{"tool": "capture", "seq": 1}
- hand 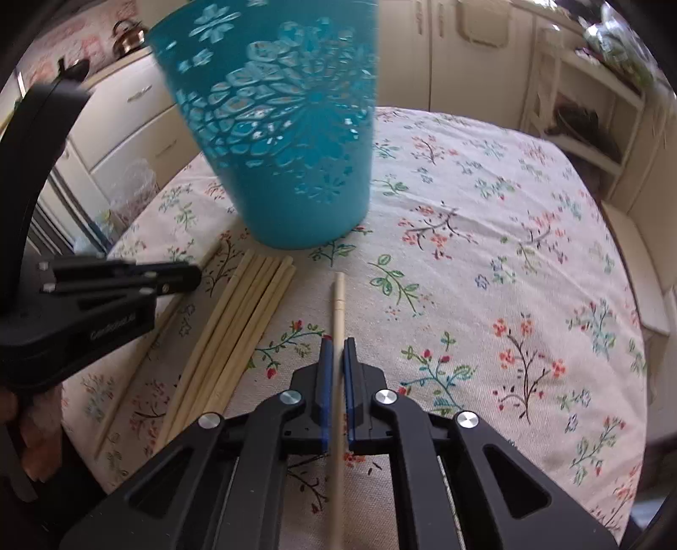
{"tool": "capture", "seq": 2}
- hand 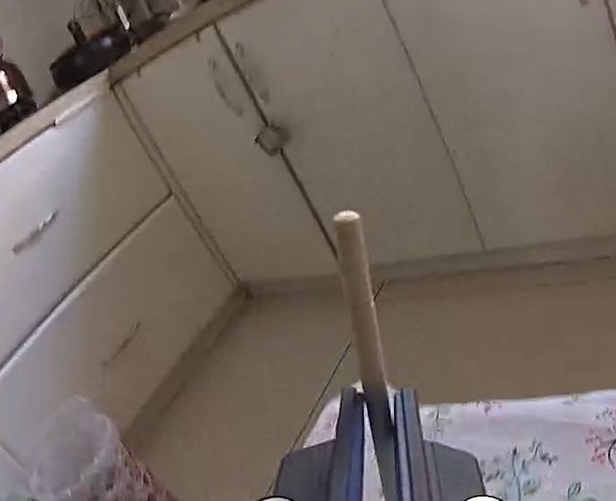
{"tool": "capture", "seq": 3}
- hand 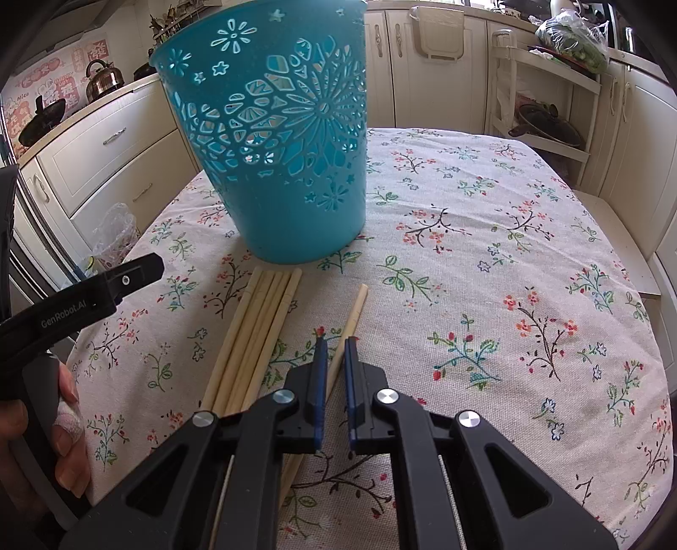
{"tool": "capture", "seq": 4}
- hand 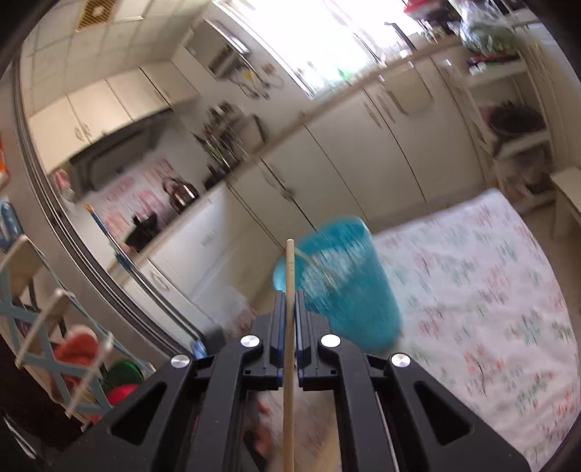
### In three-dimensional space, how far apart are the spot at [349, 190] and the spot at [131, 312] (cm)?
Approximately 116.0cm

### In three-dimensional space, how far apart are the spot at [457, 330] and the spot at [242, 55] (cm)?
Approximately 189.3cm

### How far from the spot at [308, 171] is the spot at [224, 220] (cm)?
Approximately 64.9cm

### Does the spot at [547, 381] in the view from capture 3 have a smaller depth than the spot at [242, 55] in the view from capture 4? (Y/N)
Y

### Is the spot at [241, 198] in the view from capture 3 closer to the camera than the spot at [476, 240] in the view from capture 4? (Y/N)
Y

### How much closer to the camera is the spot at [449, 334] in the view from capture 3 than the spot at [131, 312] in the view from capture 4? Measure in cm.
40.1cm

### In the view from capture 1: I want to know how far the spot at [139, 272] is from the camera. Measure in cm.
Approximately 11.9cm

